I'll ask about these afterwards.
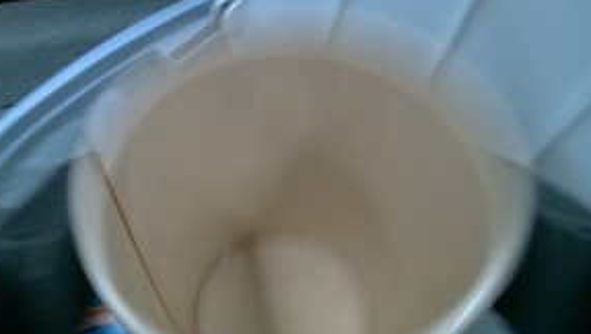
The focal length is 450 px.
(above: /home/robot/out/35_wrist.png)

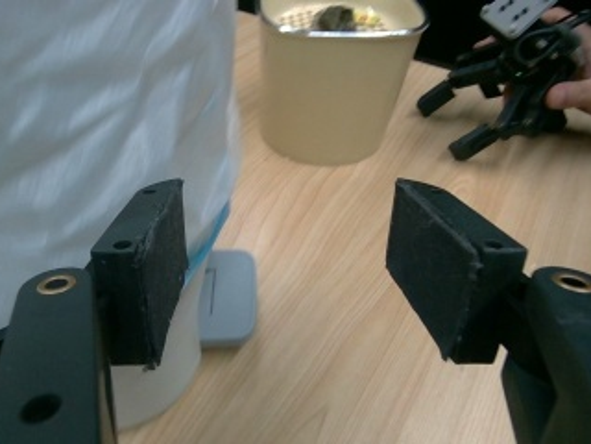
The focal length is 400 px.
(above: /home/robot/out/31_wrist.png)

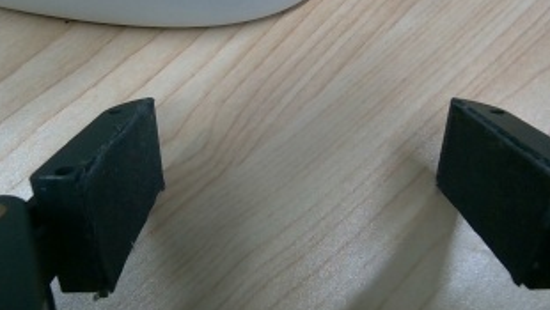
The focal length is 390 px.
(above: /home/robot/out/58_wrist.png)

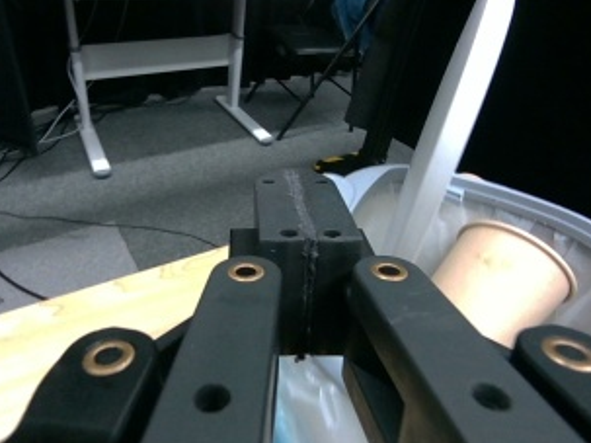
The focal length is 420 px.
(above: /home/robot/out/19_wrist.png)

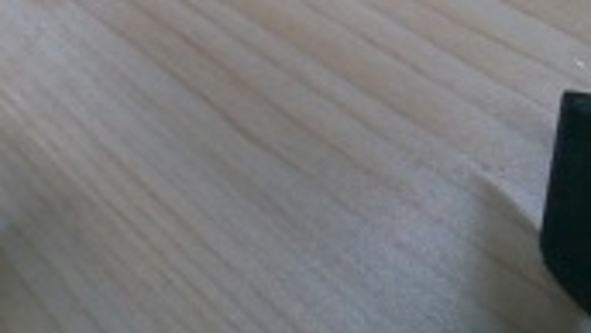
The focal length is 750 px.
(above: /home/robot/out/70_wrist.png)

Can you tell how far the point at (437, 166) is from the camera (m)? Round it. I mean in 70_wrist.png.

0.11 meters

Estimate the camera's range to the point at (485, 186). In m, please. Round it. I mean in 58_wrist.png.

0.08 meters

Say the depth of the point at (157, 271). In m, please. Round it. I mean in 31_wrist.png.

0.08 meters

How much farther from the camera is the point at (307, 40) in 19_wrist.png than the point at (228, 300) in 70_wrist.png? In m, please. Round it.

1.90 meters

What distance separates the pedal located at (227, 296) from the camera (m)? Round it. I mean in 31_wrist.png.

0.25 meters

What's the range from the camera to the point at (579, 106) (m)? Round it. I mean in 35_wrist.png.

0.11 meters

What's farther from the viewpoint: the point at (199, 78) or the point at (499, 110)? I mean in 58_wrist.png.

The point at (199, 78)

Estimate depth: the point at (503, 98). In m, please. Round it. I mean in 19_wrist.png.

1.39 meters

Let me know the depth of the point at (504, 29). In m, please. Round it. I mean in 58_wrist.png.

0.12 meters

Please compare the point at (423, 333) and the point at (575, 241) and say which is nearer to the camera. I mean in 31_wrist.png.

The point at (423, 333)

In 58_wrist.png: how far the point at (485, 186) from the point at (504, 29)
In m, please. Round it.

0.07 meters

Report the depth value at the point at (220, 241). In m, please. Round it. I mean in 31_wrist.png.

0.32 meters

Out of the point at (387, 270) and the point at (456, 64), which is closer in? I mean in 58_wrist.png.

The point at (387, 270)

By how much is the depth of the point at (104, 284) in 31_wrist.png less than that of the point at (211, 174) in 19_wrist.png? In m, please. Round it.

1.71 meters

